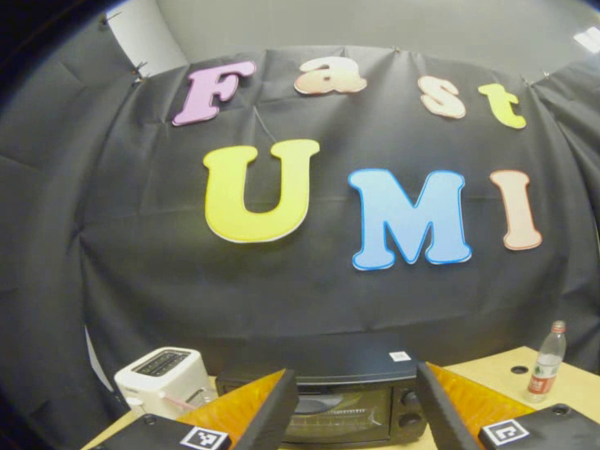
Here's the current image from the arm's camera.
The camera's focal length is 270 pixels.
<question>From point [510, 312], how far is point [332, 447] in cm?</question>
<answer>about 75.5 centimetres</answer>
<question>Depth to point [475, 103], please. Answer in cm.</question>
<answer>about 77.6 centimetres</answer>
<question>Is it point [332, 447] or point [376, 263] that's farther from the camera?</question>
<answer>point [376, 263]</answer>
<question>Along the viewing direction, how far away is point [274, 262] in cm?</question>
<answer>about 72.9 centimetres</answer>
